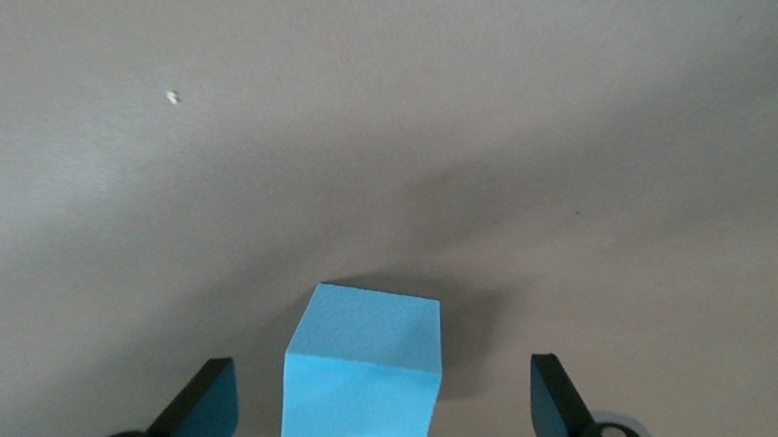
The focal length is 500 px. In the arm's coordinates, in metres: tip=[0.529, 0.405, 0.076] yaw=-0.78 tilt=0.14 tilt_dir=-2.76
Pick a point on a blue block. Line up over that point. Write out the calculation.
Blue block: pixel (359, 393)
Going straight down, the gripper lands at: (401, 271)
Offset right in the image ~ -0.012 m
Offset up in the image ~ -0.022 m
Image right, in the arm's axes = (cos(yaw), sin(yaw)) = (cos(-0.78), sin(-0.78)) = (0.711, -0.703)
Image up, in the arm's axes = (-sin(yaw), cos(yaw)) = (0.703, 0.711)
Move = offset right * image right + offset up * image up = -0.012 * (0.711, -0.703) + (-0.022) * (0.703, 0.711) = (-0.024, -0.007) m
Target = tip + move = (0.529, 0.405) + (-0.024, -0.007) = (0.505, 0.398) m
Length of the move = sqrt((-0.024)**2 + (-0.007)**2) = 0.025 m
Lined up before moving (within 0.02 m)? 0.025 >= 0.02, so no
